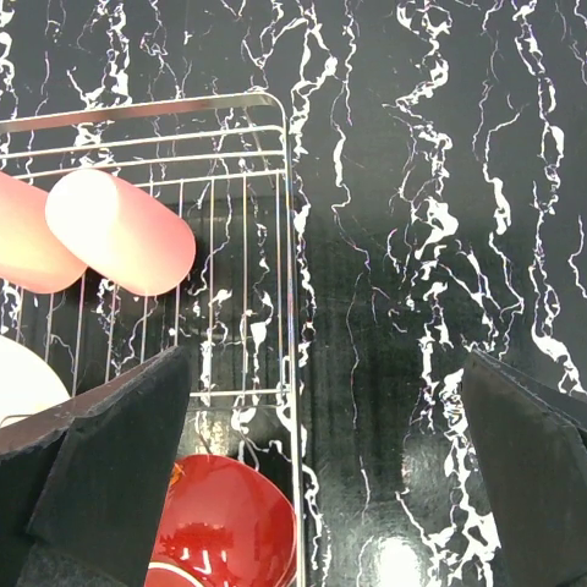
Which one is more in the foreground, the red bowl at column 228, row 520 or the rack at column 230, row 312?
red bowl
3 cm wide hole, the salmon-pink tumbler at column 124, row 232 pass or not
No
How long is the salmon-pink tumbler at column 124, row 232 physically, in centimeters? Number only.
11.8
